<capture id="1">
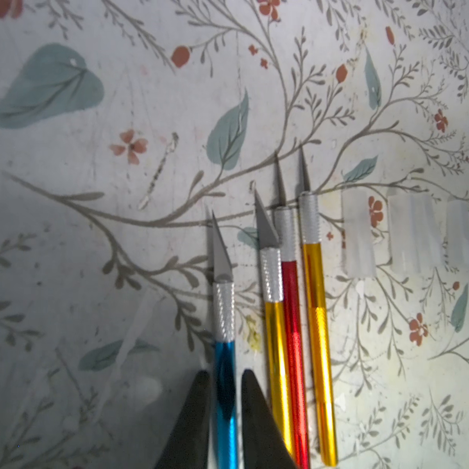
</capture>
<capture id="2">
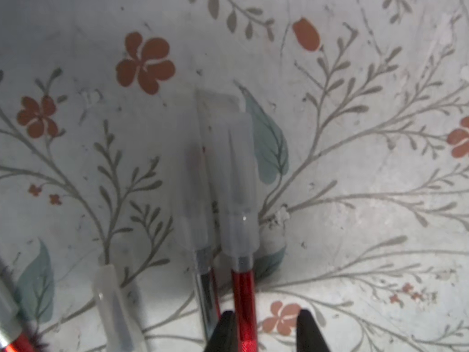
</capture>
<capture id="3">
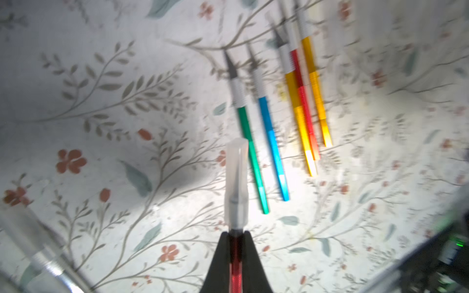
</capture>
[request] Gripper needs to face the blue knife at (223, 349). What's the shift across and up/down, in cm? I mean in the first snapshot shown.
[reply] 0.0 cm right, then 1.1 cm up
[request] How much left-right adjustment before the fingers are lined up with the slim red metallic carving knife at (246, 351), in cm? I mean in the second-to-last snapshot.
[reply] 0.6 cm left
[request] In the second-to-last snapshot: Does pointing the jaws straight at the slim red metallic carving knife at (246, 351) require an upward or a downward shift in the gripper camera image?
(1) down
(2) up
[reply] 1
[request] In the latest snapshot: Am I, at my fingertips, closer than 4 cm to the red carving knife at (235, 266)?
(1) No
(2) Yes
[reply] 2
